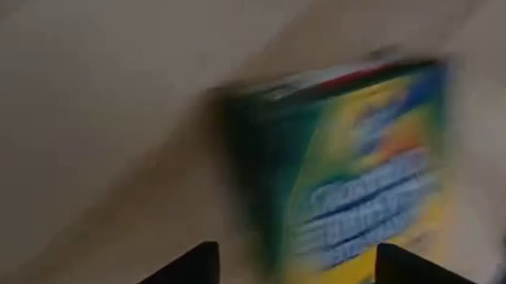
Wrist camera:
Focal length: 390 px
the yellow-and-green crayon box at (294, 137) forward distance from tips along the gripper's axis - 0.6 in.
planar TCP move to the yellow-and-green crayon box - Left 0.1 in, up 1.3 in.
